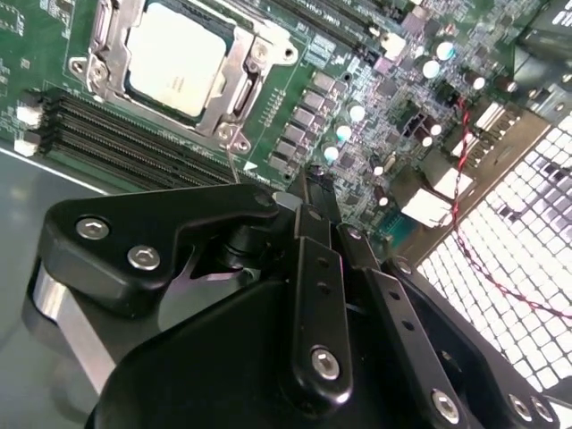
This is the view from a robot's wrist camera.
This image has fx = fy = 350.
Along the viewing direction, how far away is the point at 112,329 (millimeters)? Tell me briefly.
The distance between the lens and the point at 112,329 is 68 millimeters.

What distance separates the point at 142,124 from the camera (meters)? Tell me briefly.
The distance from the camera to the point at 142,124 is 0.198 meters.

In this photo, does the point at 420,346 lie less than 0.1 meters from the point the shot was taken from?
Yes

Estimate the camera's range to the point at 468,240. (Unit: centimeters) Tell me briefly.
The camera sees the point at 468,240 at a depth of 17.6 centimeters.

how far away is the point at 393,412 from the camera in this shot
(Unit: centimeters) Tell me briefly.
The point at 393,412 lies at roughly 6.8 centimeters from the camera.

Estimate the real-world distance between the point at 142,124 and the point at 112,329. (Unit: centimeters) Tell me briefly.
The point at 142,124 and the point at 112,329 sit about 15.6 centimeters from each other.

